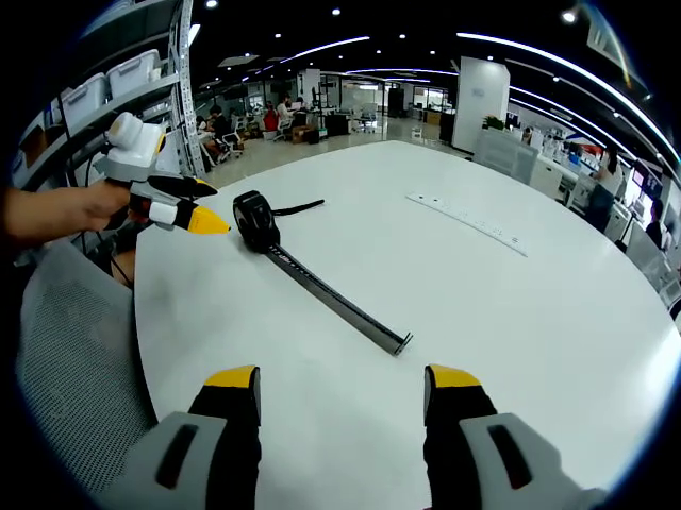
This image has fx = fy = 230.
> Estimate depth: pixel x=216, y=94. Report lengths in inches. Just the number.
150.1
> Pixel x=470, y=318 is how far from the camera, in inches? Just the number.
9.4
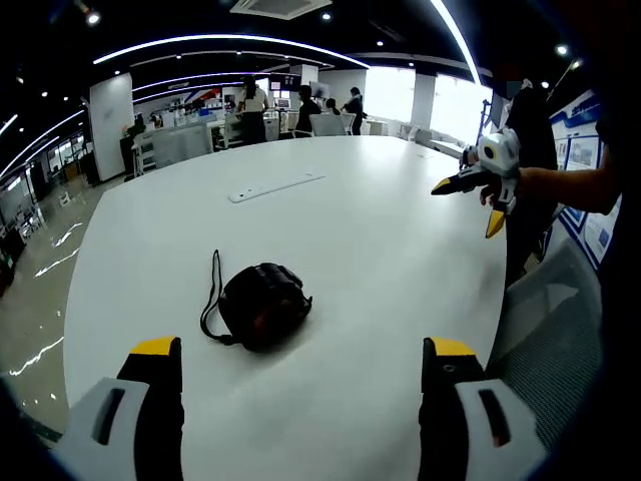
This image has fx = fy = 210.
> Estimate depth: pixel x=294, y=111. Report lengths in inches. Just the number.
134.8
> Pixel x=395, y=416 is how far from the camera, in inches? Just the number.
5.8
